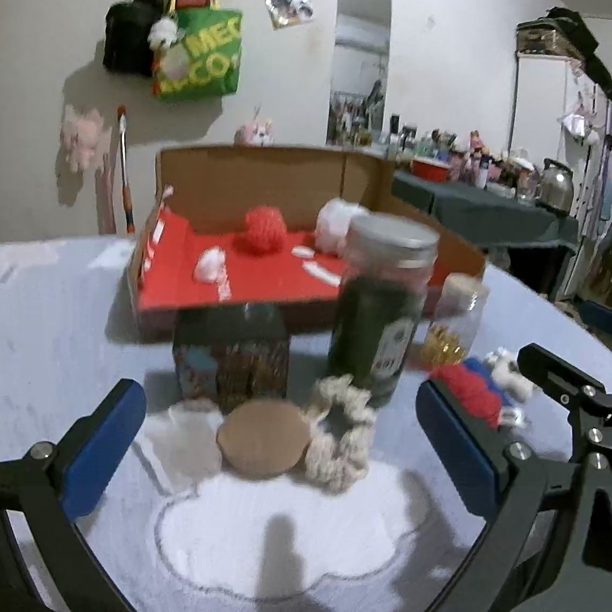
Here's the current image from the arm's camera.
What would you say the width of the red ball at (x=265, y=236) is?
1: 7 millimeters 2: 14 millimeters 3: 53 millimeters 4: 28 millimeters
3
What is the distance between the camera and the cardboard box at (x=218, y=182)?
1: 908 millimeters 2: 1807 millimeters 3: 457 millimeters
3
